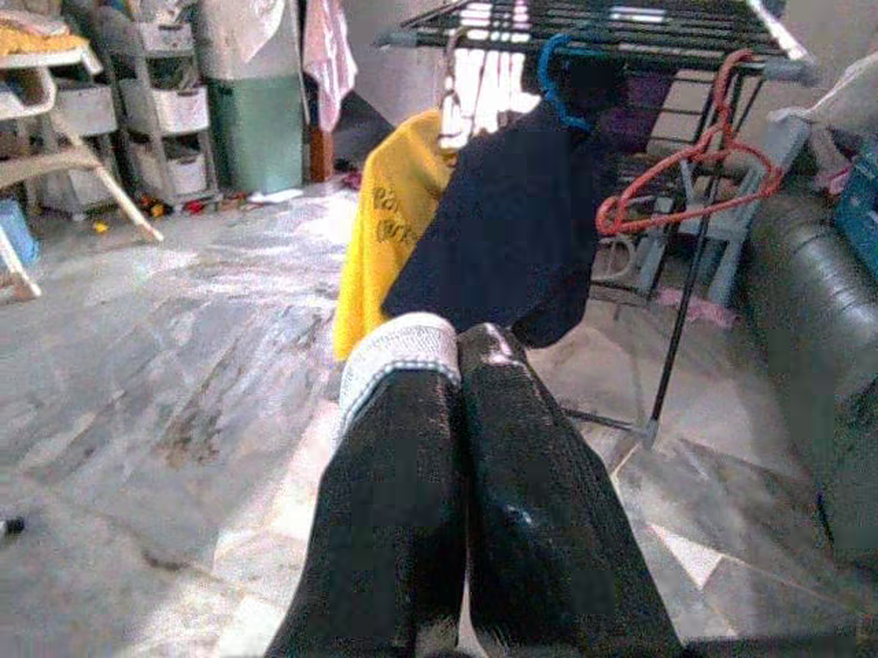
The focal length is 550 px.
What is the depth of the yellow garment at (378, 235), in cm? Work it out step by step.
Actual span: about 35.7 cm
Opposite edges: (333, 340), (433, 110)
Span in pixels = sqrt((433 - 333)^2 + (340 - 110)^2) = 251 px
Distance from the camera = focal length * actual span / span in pixels = 550 * 35.7 / 251 = 78.2 cm
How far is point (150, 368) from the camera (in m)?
1.380
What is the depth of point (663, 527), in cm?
105.2
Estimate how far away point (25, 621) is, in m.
0.858
